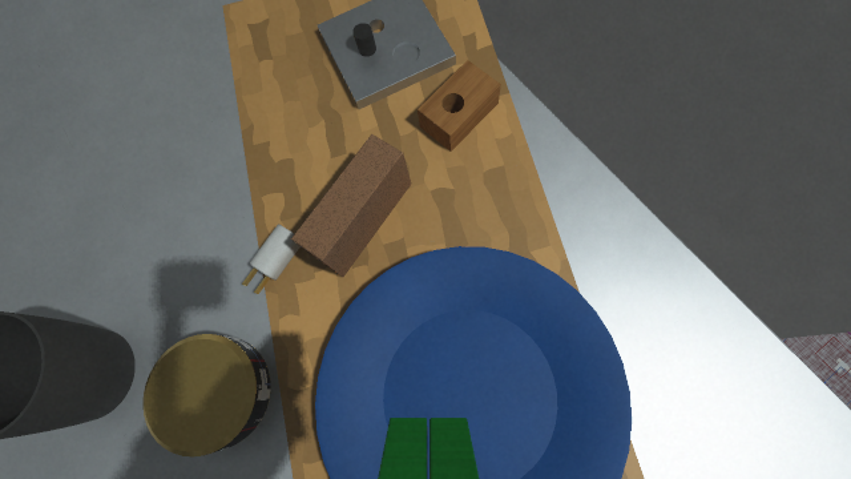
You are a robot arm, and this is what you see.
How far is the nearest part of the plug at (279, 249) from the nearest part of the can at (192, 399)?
about 4 centimeters
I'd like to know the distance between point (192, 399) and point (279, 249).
about 12 centimeters
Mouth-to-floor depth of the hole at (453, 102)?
about 3 centimeters
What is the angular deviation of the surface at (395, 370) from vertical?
about 89°
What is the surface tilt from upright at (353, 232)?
about 1°
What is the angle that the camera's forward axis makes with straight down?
about 16°
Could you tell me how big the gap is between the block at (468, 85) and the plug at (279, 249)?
about 14 centimeters
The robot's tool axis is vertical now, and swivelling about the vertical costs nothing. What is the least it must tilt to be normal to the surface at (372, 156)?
about 0°
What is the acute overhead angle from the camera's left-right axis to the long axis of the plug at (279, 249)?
about 57°
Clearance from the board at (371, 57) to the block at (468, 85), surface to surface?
about 2 centimeters
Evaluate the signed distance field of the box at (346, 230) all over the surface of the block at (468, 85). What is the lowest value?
about 5 centimeters
